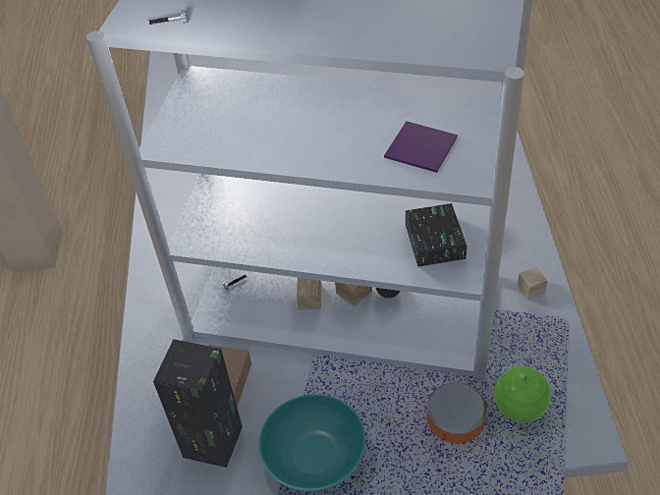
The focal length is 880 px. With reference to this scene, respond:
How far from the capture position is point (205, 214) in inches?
51.33

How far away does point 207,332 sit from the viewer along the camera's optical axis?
54.71 inches

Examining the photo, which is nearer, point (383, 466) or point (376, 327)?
point (383, 466)

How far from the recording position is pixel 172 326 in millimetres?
1421

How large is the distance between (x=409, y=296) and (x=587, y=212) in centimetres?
121.5

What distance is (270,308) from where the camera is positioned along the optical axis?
1.413 meters

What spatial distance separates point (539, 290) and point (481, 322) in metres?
0.241

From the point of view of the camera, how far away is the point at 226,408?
1.201 meters

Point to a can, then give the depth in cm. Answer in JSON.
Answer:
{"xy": [456, 412], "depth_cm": 124.0}

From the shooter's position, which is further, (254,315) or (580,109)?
(580,109)

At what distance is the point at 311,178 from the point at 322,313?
376 millimetres

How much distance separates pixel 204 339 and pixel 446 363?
384 mm

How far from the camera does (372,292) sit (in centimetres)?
142.2

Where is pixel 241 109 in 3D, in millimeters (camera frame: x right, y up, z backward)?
(-118, 184, -1171)

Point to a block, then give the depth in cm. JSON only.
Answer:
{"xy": [308, 294], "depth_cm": 138.1}

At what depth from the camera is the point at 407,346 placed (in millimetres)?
1347

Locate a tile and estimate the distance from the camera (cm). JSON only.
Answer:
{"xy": [420, 146], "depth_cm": 109.4}

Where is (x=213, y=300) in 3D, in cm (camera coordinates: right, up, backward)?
(-18.9, -8.5, -143.2)

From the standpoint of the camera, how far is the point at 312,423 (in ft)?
4.179

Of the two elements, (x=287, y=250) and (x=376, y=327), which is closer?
(x=287, y=250)
